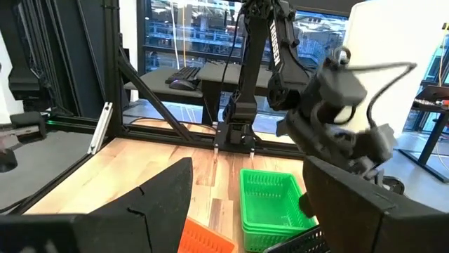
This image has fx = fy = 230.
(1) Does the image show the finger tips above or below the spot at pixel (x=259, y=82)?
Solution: The finger tips appear below the spot at pixel (x=259, y=82) in the image.
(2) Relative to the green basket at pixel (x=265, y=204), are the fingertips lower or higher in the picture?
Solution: In the picture, the fingertips appear higher than the green basket at pixel (x=265, y=204).
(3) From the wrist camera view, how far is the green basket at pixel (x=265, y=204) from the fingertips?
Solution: The fingertips are 386 millimeters from the green basket at pixel (x=265, y=204).
